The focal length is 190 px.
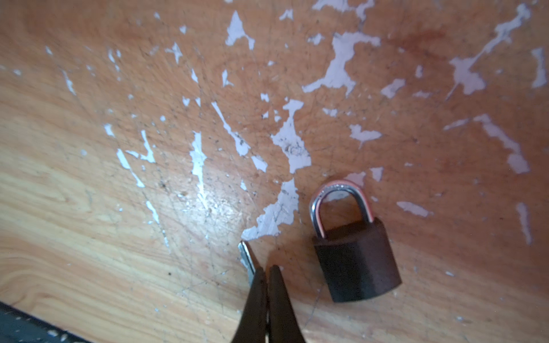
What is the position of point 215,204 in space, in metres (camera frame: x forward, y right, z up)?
(0.102, -0.031, -0.016)

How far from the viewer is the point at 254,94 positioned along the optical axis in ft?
0.303

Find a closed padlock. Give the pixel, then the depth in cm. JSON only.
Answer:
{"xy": [355, 255], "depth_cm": 8.6}

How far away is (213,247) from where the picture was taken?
0.344 feet

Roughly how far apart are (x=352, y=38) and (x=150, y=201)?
0.127 metres

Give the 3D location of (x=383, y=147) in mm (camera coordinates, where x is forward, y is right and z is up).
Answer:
(91, 51, 11)

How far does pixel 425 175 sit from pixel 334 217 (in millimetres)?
45

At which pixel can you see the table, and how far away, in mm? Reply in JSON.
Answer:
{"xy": [88, 208], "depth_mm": 108}

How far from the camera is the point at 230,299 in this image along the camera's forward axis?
108 mm

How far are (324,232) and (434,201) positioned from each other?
0.175 ft

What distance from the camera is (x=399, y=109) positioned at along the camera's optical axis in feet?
0.290

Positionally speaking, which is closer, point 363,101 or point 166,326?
point 363,101

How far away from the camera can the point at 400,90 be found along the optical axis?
87mm

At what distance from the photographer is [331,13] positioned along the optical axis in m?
0.085

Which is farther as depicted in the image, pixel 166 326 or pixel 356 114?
pixel 166 326

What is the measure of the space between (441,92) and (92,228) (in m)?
0.193

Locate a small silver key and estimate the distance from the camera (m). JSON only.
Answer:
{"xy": [246, 257], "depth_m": 0.104}

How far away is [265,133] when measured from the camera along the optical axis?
0.310 feet

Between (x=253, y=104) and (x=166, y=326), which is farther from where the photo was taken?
(x=166, y=326)

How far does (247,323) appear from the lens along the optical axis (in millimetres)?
63
